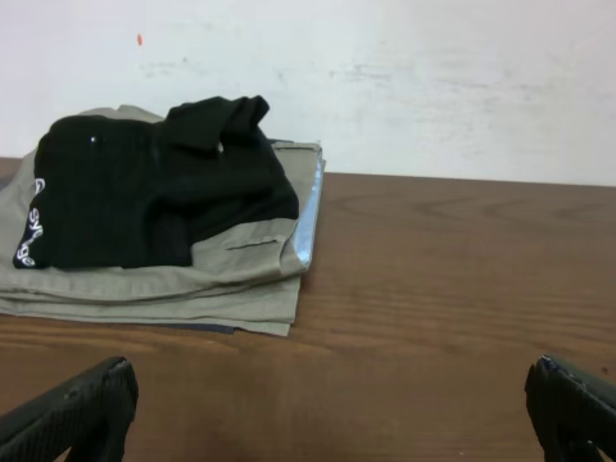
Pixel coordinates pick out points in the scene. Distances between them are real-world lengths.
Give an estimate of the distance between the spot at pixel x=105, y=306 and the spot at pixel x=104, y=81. About 33.4 cm.
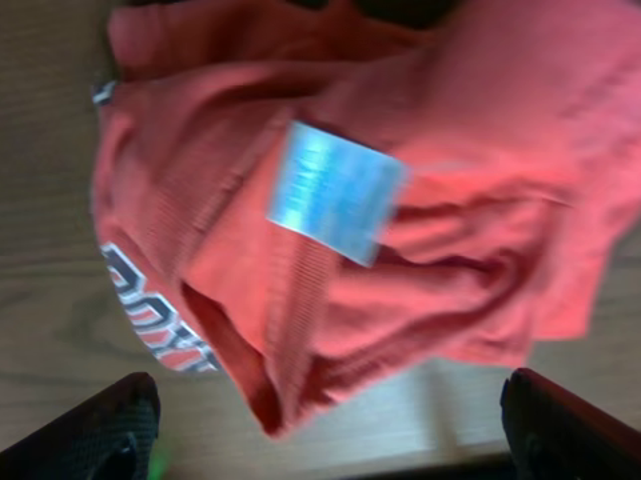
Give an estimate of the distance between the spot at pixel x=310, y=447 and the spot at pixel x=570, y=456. About 25.9 cm.
